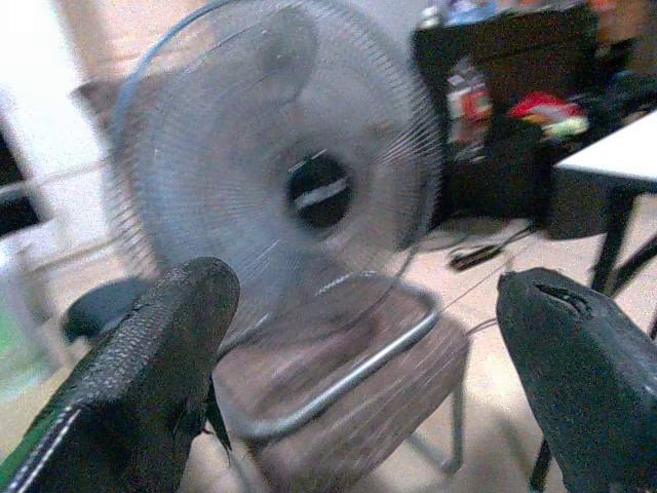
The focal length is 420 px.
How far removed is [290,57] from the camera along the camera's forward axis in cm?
45.5

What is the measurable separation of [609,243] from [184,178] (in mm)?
541

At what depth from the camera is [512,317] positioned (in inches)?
3.69

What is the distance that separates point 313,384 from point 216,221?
0.297m

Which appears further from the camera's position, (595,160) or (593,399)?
(595,160)

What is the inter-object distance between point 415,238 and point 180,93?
1.256ft

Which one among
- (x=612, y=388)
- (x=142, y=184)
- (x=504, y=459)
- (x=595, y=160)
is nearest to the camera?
(x=612, y=388)

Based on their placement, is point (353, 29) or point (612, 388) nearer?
point (612, 388)

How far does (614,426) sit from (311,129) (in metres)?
0.450

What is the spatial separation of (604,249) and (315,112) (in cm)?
42.7

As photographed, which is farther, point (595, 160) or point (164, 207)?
point (595, 160)

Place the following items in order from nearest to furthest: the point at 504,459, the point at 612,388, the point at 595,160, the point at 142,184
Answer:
1. the point at 612,388
2. the point at 142,184
3. the point at 595,160
4. the point at 504,459

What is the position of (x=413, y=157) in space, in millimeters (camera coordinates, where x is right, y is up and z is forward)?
(109, 120, 565)

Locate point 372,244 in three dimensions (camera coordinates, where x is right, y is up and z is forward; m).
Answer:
(0.057, 0.003, 0.597)

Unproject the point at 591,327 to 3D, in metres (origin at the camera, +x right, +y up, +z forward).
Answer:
(0.044, -0.014, 0.071)

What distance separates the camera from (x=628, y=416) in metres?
0.061

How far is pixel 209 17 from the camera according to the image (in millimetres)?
406

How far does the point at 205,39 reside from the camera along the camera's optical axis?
0.413 meters

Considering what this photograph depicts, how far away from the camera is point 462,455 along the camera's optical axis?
2.770 feet

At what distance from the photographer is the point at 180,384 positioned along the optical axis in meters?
0.071

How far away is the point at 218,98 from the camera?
0.430 meters

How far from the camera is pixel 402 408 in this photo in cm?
60.0

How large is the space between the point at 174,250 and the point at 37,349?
6.46 inches
